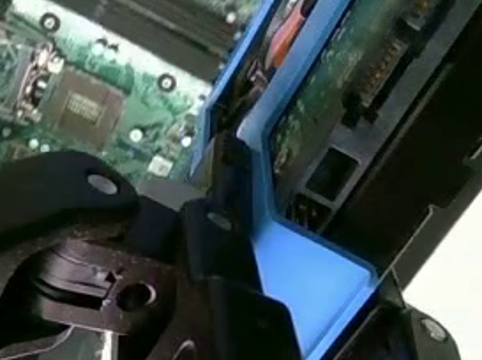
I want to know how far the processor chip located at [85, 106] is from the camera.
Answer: 42.3 centimeters.
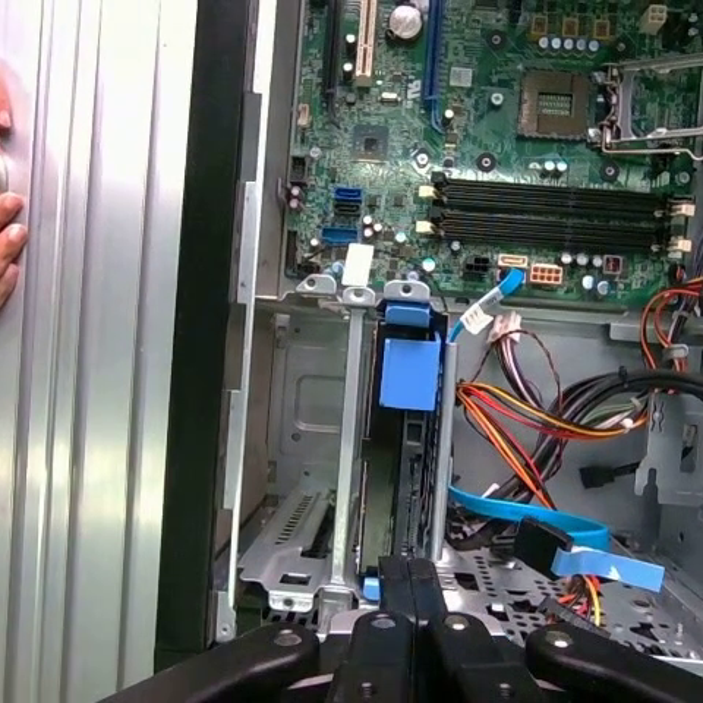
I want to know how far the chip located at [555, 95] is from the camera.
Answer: 34.8 centimeters.
